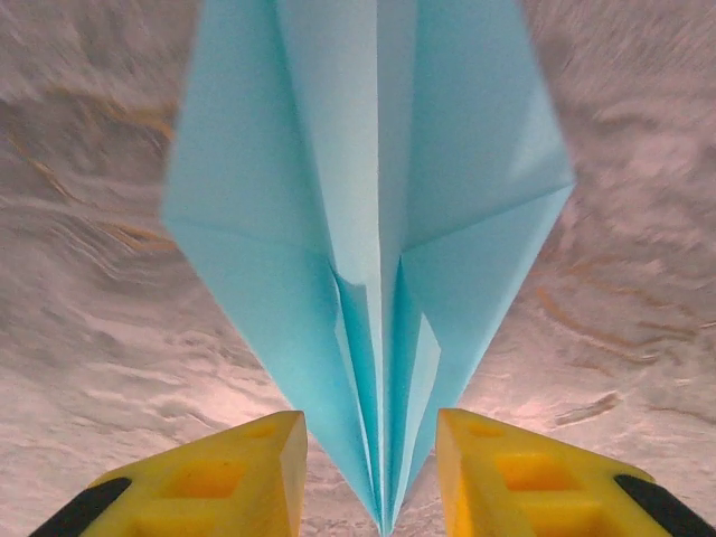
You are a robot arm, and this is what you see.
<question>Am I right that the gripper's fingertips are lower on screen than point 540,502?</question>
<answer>No.</answer>
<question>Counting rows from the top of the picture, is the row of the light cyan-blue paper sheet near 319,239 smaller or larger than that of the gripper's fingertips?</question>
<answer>The row number is smaller for the light cyan-blue paper sheet near 319,239.</answer>
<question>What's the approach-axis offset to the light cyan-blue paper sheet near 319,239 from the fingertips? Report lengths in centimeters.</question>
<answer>5.2 cm more.</answer>
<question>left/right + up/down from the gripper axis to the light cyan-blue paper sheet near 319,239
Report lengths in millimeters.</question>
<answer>The in-plane displacement from the gripper axis to the light cyan-blue paper sheet near 319,239 amounts to 15 mm to the left and 23 mm up.</answer>
